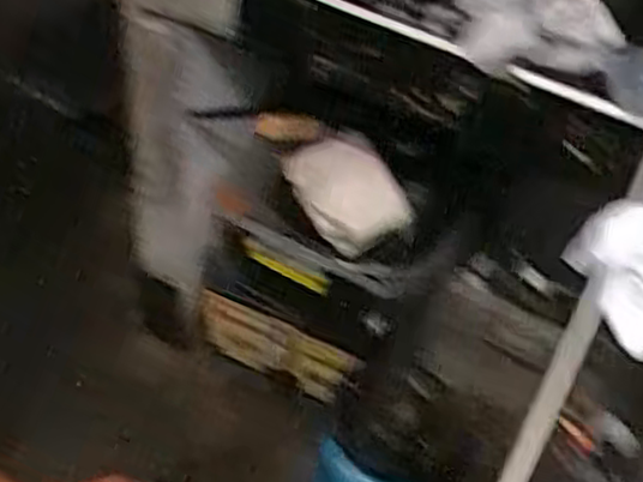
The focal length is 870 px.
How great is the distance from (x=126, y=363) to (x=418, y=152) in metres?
0.841

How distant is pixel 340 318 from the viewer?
5.172 ft

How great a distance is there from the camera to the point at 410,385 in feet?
5.031

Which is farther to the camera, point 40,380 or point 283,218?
point 40,380

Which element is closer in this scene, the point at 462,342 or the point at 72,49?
the point at 72,49

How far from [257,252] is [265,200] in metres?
0.091

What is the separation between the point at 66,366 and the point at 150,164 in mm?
508

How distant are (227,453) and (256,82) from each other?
2.467ft

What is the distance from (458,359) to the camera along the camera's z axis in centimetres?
174.3

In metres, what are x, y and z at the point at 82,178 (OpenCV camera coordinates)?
(-0.462, -0.122, 1.677)

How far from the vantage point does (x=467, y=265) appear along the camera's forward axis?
168.1 centimetres

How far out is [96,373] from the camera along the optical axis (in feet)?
5.851

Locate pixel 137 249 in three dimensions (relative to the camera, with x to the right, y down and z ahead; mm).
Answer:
(-368, 18, 1735)

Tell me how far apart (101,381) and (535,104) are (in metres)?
1.117

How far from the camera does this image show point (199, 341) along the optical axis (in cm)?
182.4

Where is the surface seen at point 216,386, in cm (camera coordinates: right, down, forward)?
(-21.7, 30.2, 179.5)

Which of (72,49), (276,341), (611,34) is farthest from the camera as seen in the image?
(276,341)

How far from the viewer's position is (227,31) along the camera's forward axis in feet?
4.218

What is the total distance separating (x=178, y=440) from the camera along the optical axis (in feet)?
5.714

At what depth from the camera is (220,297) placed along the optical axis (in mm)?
1708

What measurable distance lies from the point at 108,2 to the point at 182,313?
67.8 centimetres

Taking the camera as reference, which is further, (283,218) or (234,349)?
(234,349)

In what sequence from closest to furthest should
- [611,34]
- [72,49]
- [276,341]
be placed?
[611,34], [72,49], [276,341]
